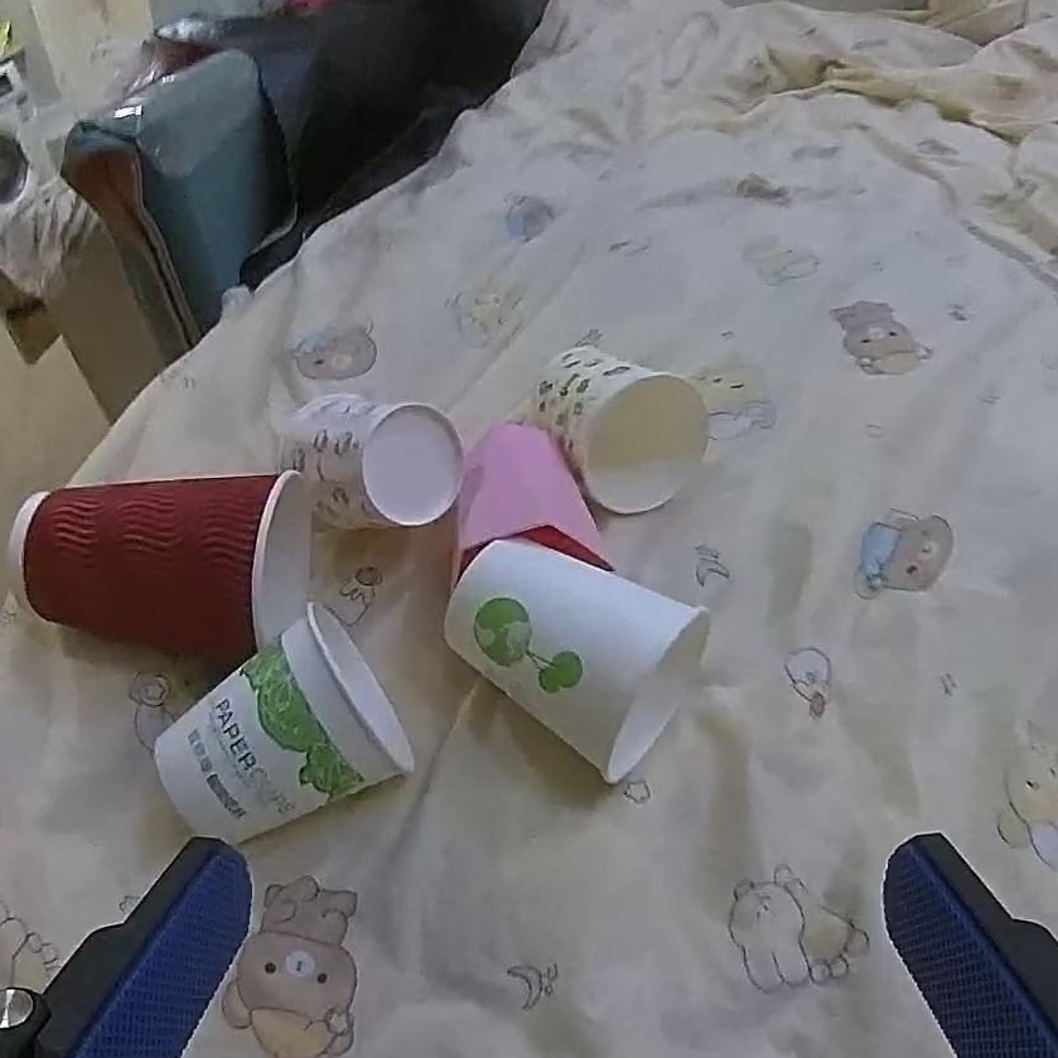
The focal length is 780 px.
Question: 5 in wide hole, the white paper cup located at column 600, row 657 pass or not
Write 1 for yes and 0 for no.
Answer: 1

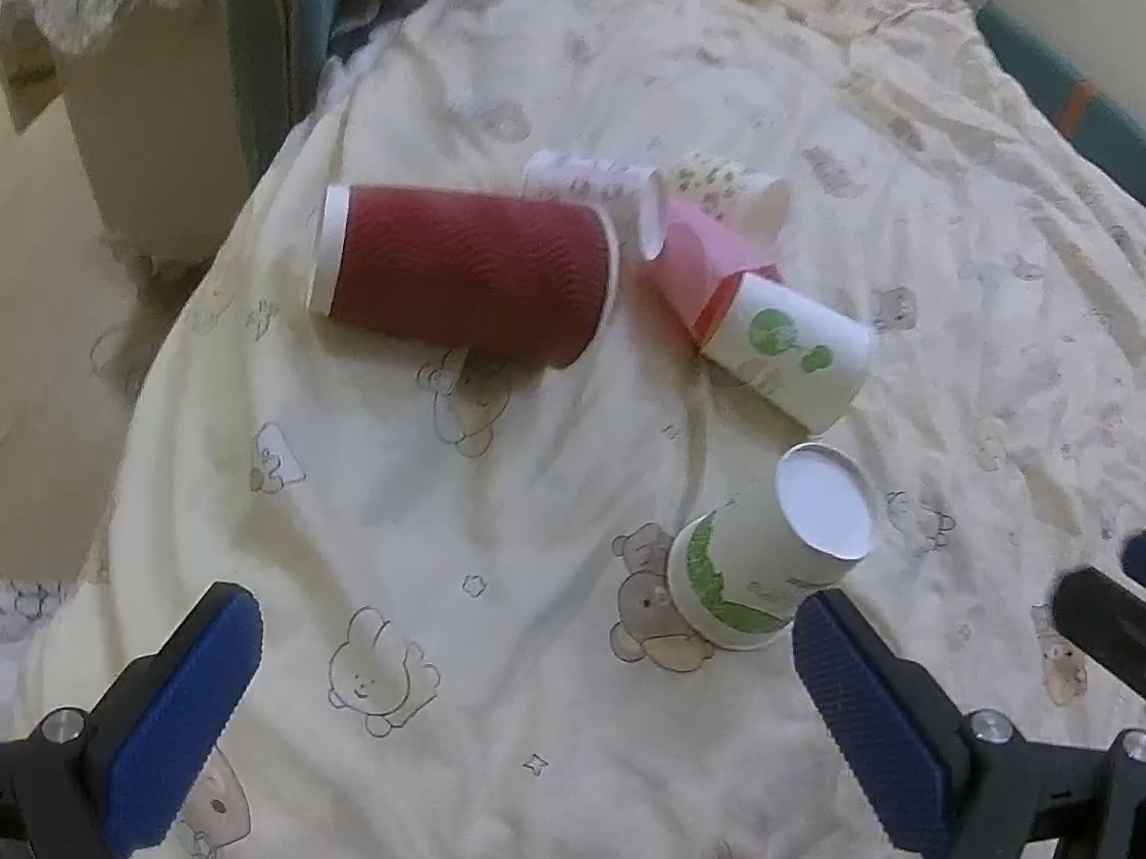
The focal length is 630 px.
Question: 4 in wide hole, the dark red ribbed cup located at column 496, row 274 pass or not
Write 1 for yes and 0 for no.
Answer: 1

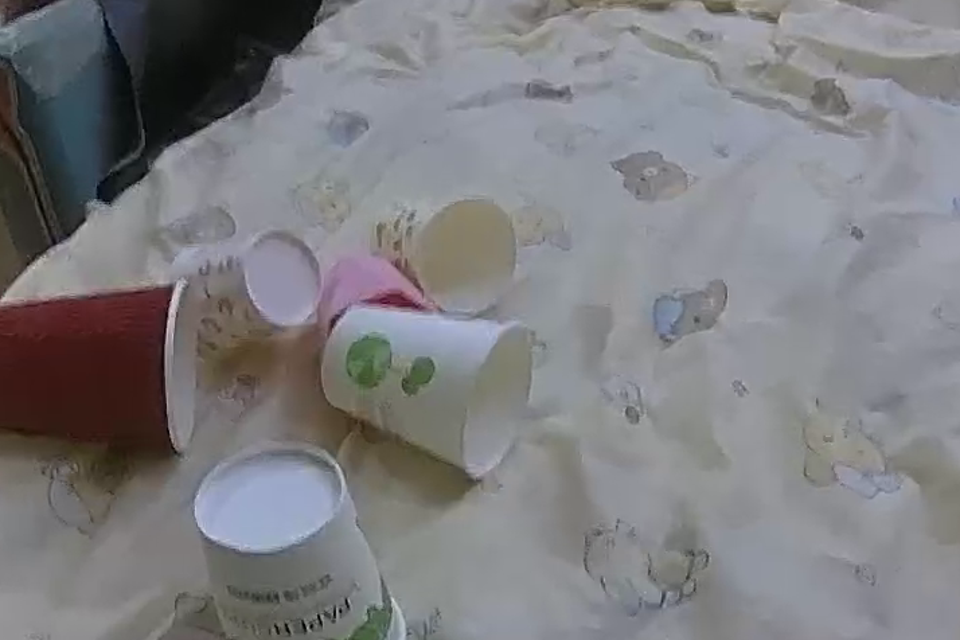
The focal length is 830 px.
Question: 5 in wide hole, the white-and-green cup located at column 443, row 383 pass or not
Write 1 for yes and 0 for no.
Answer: 1

